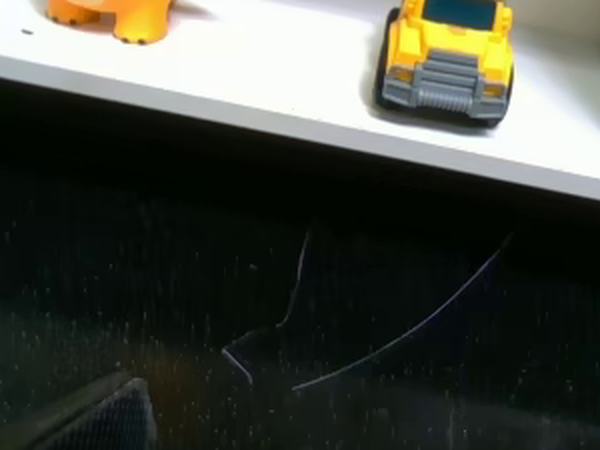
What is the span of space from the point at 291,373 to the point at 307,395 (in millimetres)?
15

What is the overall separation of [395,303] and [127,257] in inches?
5.56

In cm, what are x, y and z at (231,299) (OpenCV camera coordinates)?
(-3.2, 3.7, 33.7)

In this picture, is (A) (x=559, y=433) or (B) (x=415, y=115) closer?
(A) (x=559, y=433)

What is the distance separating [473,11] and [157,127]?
0.255 metres

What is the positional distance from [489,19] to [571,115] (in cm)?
8.5

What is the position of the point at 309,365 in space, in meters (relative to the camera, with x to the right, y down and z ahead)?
(0.006, 0.065, 0.304)

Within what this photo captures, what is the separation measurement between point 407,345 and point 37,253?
0.193 m

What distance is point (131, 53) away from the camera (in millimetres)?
335

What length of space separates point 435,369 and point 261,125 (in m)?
0.142

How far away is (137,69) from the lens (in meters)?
0.322

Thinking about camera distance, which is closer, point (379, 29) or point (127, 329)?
point (127, 329)

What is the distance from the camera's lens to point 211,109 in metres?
0.311

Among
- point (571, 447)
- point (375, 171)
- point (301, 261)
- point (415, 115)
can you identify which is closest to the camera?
point (571, 447)

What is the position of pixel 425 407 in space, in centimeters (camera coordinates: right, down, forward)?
(5.7, 8.2, 28.7)

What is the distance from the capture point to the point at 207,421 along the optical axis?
278 mm

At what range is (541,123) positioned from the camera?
31.8 centimetres

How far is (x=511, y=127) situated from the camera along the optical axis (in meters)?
0.311

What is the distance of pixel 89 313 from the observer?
0.324 meters

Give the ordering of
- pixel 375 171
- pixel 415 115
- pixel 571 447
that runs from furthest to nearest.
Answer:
pixel 375 171
pixel 415 115
pixel 571 447

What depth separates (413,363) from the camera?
308mm

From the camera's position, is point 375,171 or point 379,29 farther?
point 375,171

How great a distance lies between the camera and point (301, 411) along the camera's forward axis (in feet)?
0.930
